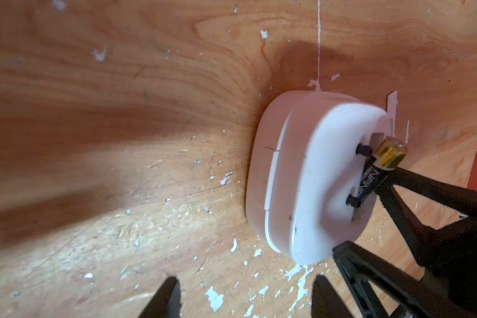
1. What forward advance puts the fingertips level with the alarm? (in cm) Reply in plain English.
About 4.6 centimeters along the axis.
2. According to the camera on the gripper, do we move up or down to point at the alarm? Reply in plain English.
It's up.
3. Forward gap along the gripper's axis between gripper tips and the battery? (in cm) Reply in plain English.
Approximately 7.0 centimeters.
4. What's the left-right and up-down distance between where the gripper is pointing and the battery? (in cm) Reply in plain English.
Move 7.7 centimeters to the right and 0.0 centimeters up to align with the battery.
